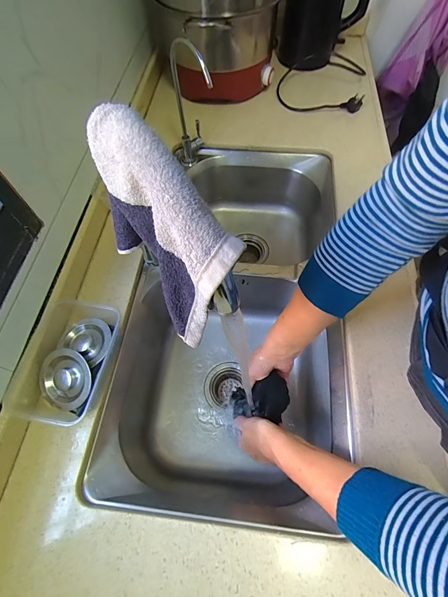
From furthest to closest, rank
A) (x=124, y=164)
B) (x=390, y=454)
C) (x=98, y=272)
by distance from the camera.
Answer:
(x=98, y=272) > (x=390, y=454) > (x=124, y=164)

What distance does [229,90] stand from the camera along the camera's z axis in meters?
0.749

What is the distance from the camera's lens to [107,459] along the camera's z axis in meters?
0.427

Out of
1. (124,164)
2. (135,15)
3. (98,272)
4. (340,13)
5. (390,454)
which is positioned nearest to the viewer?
(124,164)

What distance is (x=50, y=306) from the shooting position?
438 mm

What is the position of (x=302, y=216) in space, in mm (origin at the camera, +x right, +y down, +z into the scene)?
(204, -213, 762)

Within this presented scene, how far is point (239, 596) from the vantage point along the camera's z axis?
33.6 centimetres

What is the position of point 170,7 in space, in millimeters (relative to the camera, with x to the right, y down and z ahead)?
(-124, -676, 681)

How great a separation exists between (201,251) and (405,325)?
416mm

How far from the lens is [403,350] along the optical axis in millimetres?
458

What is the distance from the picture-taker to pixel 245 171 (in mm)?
756

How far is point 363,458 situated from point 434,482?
0.089 meters

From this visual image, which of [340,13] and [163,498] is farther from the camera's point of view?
[340,13]

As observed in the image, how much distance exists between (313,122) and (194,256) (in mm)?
745

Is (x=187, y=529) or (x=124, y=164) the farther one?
(x=187, y=529)

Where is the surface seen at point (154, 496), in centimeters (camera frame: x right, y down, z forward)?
(-9.7, 27.6, 40.9)

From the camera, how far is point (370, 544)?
0.802 feet

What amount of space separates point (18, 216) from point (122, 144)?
10.78 inches

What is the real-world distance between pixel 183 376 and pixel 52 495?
309mm

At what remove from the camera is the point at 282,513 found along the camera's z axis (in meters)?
0.395

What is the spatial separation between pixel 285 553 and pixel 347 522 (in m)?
0.138

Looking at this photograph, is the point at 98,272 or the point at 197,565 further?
the point at 98,272

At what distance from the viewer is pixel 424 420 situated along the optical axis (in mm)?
413
